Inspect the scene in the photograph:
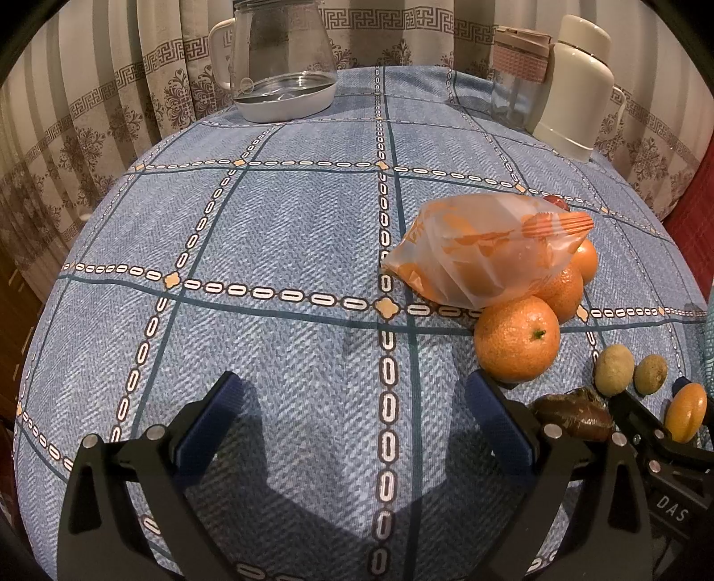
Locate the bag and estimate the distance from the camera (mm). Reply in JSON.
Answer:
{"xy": [482, 250], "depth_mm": 90}

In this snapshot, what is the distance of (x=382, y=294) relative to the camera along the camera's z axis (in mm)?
136

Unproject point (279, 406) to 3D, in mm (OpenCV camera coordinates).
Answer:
(-30, 46, 103)

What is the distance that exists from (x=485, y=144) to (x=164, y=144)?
1.219ft

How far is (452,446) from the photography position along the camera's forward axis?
9.3 cm

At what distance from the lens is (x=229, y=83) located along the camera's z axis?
0.303 m

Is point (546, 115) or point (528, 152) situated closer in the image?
point (528, 152)

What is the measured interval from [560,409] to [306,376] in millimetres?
107

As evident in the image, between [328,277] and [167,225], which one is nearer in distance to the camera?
[328,277]

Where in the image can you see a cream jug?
[576, 85]

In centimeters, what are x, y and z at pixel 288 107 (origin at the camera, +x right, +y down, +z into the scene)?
(-8.4, -24.1, 28.9)

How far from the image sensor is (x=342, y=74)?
363 millimetres

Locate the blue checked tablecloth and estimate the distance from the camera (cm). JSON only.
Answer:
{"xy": [290, 224], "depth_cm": 16.6}

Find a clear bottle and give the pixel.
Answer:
(518,76)

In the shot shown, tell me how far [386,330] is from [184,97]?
0.569 meters

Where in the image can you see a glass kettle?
[281,58]

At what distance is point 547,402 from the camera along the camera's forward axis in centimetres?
8.7

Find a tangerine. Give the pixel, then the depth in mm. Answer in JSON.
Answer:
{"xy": [516, 342], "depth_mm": 91}

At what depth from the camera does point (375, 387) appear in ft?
0.358

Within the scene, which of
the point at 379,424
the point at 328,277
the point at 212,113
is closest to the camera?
the point at 379,424

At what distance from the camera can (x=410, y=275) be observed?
0.128 m

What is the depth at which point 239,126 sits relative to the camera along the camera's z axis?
0.932 ft

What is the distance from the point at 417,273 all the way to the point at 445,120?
0.287m
